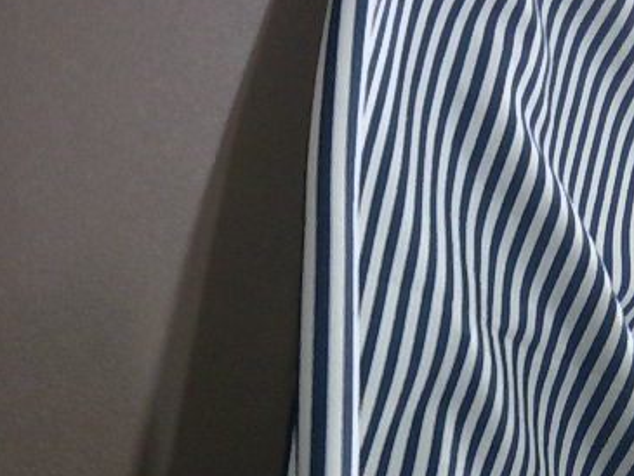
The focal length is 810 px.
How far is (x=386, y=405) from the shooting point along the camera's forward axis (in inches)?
7.58

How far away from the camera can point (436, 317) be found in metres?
0.199

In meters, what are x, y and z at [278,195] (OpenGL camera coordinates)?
(-0.009, 0.010, -0.190)

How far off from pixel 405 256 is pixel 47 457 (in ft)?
0.313

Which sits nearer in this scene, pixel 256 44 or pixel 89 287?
pixel 89 287

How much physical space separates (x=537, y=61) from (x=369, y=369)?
104 mm

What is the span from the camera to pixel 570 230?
0.735ft

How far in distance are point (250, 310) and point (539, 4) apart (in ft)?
0.423

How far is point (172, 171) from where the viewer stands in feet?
0.575

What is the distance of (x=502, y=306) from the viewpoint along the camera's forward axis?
0.722 ft

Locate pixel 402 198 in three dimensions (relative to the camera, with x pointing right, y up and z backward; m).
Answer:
(0.021, 0.010, -0.203)

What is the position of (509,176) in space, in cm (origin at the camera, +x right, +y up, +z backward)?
(5.1, 1.6, -22.1)

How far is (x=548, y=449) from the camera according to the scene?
8.77 inches

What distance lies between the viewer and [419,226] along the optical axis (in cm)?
20.3

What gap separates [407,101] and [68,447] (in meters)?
0.118

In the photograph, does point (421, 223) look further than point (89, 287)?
Yes

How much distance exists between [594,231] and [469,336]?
0.232 feet

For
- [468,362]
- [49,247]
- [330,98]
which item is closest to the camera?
[49,247]

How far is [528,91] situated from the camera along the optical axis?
0.231 m

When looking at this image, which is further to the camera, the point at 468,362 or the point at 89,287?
the point at 468,362

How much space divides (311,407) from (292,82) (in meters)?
0.083

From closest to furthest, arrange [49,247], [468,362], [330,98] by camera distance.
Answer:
[49,247] < [330,98] < [468,362]

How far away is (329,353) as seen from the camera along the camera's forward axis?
0.504 ft
